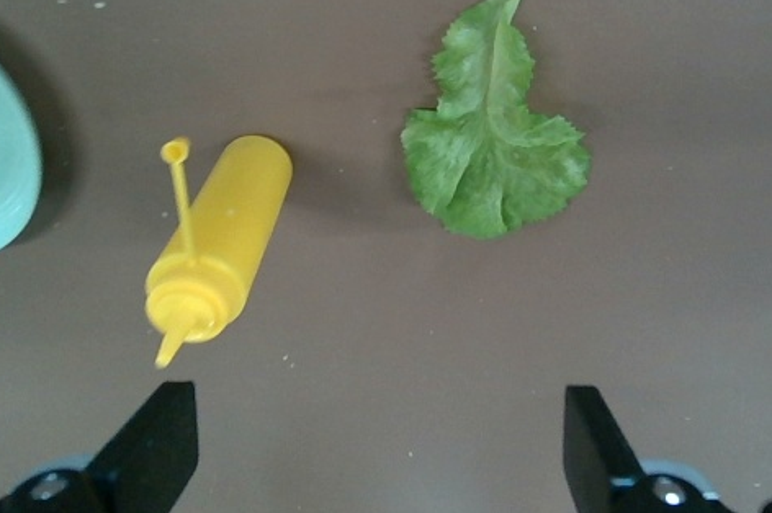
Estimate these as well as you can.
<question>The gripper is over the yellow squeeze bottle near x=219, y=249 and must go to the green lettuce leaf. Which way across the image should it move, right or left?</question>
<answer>Right</answer>
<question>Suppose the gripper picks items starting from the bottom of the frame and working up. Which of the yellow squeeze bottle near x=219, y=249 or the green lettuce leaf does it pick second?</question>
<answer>The green lettuce leaf</answer>
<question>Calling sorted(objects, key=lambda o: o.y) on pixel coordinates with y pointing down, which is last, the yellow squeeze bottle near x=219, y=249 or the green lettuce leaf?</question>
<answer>The yellow squeeze bottle</answer>
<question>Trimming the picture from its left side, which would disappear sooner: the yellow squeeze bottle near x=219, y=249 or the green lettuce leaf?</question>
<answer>The yellow squeeze bottle</answer>
